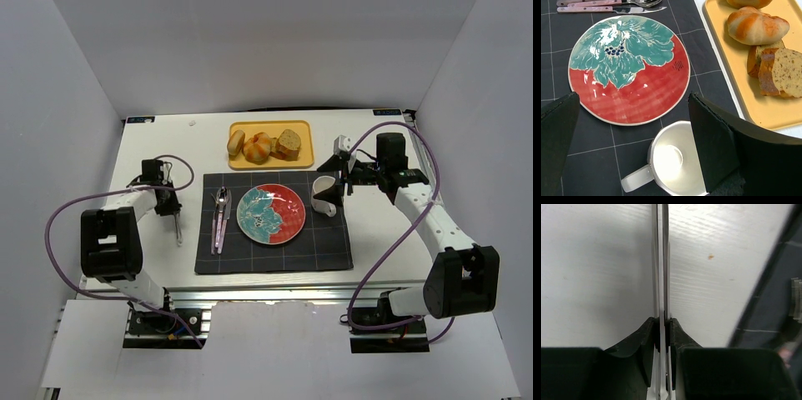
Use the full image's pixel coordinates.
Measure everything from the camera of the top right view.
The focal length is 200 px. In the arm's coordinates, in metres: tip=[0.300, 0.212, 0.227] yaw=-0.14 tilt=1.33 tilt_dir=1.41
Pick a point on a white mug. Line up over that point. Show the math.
White mug: at (676, 164)
Where the gripper would land: (628, 137)
Offset right in the picture ≈ 0.074 m
Offset up in the picture ≈ -0.041 m
Picture right, in the arm's axes = (cos(yaw), sin(yaw)) = (cos(-0.14), sin(-0.14)) = (0.990, -0.140)
Picture up, in the arm's axes = (-sin(yaw), cos(yaw)) = (0.140, 0.990)
Move = offset right × picture right + offset up × picture up = 0.074 × (0.990, -0.140) + (-0.041) × (0.140, 0.990) = (0.068, -0.051) m
New position = tip + move = (0.300, 0.212) + (0.068, -0.051) = (0.368, 0.161) m
Distance to move = √(0.068² + (-0.051)²) = 0.085 m
Lined up to begin with (within 0.02 m)? 0.085 ≥ 0.02, so no
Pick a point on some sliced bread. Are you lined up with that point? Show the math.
Sliced bread: at (782, 72)
Where the gripper would land: (628, 137)
Offset right in the picture ≈ 0.260 m
Offset up in the picture ≈ 0.103 m
Picture right, in the arm's axes = (cos(yaw), sin(yaw)) = (cos(-0.14), sin(-0.14)) = (0.990, -0.140)
Picture up, in the arm's axes = (-sin(yaw), cos(yaw)) = (0.140, 0.990)
Move = offset right × picture right + offset up × picture up = 0.260 × (0.990, -0.140) + 0.103 × (0.140, 0.990) = (0.272, 0.066) m
New position = tip + move = (0.300, 0.212) + (0.272, 0.066) = (0.572, 0.278) m
Distance to move = √(0.272² + 0.066²) = 0.280 m
Lined up (within 0.02 m)? 0.280 ≥ 0.02, so no
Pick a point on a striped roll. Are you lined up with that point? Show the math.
Striped roll: at (757, 25)
Where the gripper would land: (628, 137)
Offset right in the picture ≈ 0.229 m
Offset up in the picture ≈ 0.191 m
Picture right, in the arm's axes = (cos(yaw), sin(yaw)) = (cos(-0.14), sin(-0.14)) = (0.990, -0.140)
Picture up, in the arm's axes = (-sin(yaw), cos(yaw)) = (0.140, 0.990)
Move = offset right × picture right + offset up × picture up = 0.229 × (0.990, -0.140) + 0.191 × (0.140, 0.990) = (0.253, 0.157) m
New position = tip + move = (0.300, 0.212) + (0.253, 0.157) = (0.553, 0.369) m
Distance to move = √(0.253² + 0.157²) = 0.298 m
Lined up (within 0.02 m)? 0.298 ≥ 0.02, so no
